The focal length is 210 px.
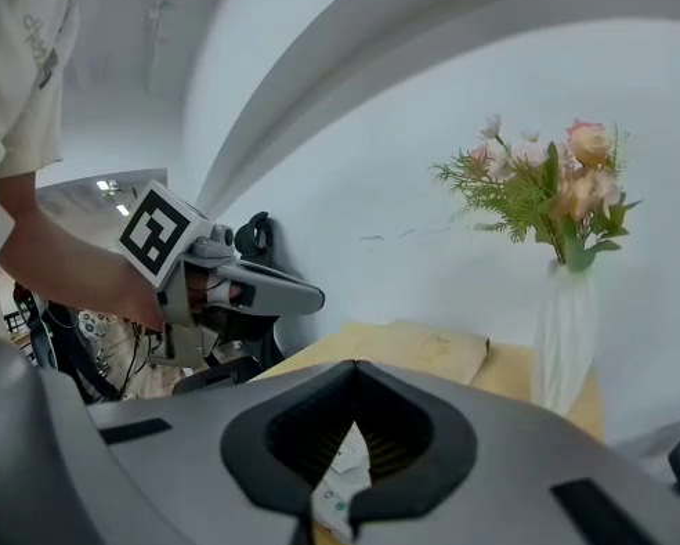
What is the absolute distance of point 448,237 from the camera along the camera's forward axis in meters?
0.383

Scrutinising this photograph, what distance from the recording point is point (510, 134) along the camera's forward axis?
0.245 meters

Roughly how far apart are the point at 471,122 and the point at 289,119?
0.631 meters

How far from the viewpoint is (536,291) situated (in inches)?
11.02

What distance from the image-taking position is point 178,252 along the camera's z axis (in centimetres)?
14.3

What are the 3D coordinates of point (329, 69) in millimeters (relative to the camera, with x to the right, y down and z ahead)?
(-44, -573, 450)

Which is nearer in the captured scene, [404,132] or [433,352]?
[433,352]

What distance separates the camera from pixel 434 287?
0.433 metres

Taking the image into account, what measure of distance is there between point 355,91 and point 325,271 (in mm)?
544

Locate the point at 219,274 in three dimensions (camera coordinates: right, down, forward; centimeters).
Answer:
(-10.3, 0.2, 16.8)

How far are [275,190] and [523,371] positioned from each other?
95.5cm

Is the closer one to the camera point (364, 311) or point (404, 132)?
point (404, 132)

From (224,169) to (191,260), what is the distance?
119.5cm

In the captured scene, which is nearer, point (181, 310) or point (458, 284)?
point (181, 310)

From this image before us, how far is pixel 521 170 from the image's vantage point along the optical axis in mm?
121

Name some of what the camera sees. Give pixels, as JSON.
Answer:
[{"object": "pack", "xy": [339, 475]}]

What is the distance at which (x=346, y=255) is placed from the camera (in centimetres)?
61.4

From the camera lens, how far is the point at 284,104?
1.943ft
